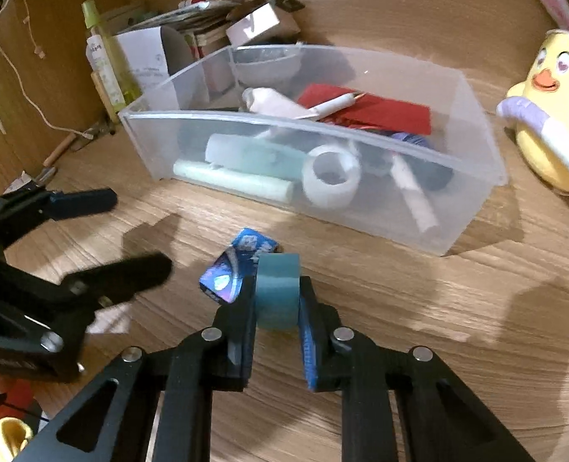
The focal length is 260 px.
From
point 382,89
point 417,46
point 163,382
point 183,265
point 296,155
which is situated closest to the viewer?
point 163,382

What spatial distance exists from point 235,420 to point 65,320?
0.305 ft

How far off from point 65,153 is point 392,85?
1.653 ft

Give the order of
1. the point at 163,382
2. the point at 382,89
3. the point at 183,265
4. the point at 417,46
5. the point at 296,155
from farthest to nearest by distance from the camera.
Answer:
the point at 417,46
the point at 382,89
the point at 183,265
the point at 296,155
the point at 163,382

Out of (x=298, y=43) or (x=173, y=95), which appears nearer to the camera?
(x=173, y=95)

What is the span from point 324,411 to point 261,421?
32 millimetres

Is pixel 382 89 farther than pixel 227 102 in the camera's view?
No

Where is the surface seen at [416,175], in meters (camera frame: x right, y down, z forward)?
(0.063, -0.026, 0.110)

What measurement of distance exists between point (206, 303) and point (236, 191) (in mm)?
87

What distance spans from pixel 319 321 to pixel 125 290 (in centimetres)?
7.9

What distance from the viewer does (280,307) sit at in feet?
0.35

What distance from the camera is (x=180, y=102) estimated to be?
21.1cm

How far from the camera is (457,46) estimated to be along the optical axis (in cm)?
20.8

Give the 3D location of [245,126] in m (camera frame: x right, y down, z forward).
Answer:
(-0.021, -0.056, 0.131)

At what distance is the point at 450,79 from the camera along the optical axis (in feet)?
0.56

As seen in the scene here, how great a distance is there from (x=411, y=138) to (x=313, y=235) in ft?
0.37

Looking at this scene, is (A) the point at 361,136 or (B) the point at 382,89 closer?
(A) the point at 361,136

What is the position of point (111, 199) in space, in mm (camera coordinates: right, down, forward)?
(-126, -22, 158)

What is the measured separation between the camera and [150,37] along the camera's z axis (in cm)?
21.1

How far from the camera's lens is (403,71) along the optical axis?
19.0 cm

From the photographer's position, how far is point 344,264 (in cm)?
15.4

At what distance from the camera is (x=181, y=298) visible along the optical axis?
150 millimetres

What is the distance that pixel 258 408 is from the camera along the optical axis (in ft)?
0.36
